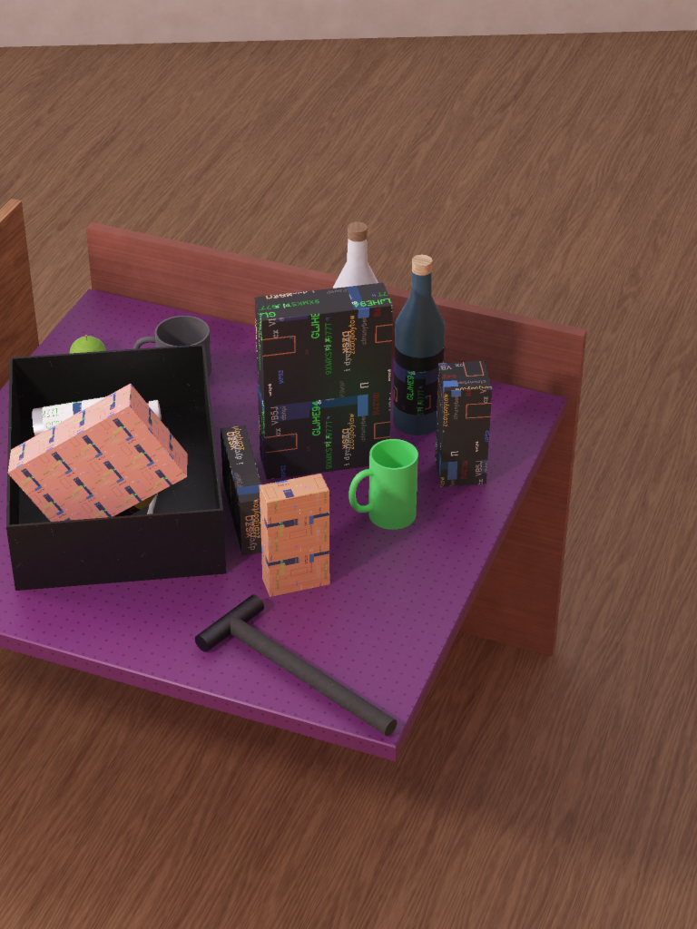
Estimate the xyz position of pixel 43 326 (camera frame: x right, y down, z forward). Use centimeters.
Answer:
(-68.1, -30.8, 429.3)

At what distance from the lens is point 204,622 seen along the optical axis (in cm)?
268.6

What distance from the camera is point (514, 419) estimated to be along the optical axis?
3046 mm

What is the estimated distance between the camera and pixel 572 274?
14.636 ft

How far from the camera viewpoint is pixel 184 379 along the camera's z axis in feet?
9.939

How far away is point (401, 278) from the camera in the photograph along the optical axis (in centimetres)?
444.7

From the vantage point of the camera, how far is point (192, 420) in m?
3.037

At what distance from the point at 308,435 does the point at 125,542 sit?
0.349m

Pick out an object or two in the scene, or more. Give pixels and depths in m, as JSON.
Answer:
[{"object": "hammer", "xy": [289, 662], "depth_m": 2.594}]

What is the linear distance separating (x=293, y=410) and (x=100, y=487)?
32.4cm

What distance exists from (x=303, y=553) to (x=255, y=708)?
9.70 inches

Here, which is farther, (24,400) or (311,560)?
(24,400)

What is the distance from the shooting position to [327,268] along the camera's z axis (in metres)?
4.475

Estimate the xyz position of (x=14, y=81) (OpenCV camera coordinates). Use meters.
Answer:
(-0.896, -1.030, 5.176)

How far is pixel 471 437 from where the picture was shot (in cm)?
286.1

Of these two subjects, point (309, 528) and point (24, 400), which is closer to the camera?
point (309, 528)

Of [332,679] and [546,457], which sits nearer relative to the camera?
[332,679]

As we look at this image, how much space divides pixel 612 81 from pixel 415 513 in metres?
2.653
